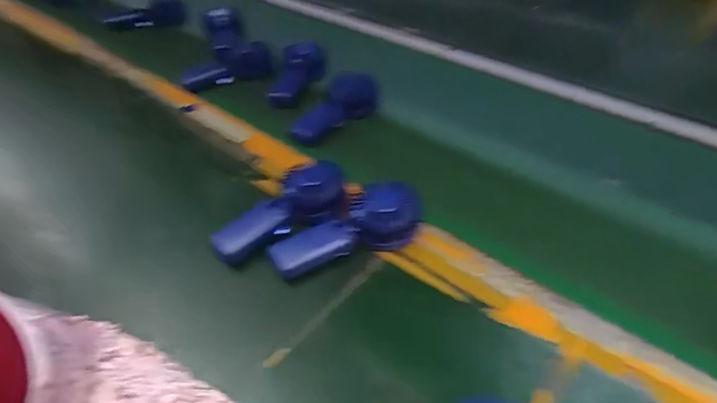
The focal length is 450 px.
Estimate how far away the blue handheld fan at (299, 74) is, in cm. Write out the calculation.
Edges: (311, 41), (285, 108)
True span ≈ 12.4 cm
Span in the image = √((311 - 285)² + (108 - 41)²) = 72 px
Depth = focal length × true span / span in the image = 450 × 12.4 / 72 = 77.5 cm
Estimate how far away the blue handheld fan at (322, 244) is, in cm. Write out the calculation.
Edges: (266, 250), (421, 205)
True span ≈ 18.4 cm
Span in the image = √((421 - 266)² + (250 - 205)²) = 161 px
Depth = focal length × true span / span in the image = 450 × 18.4 / 161 = 51.4 cm
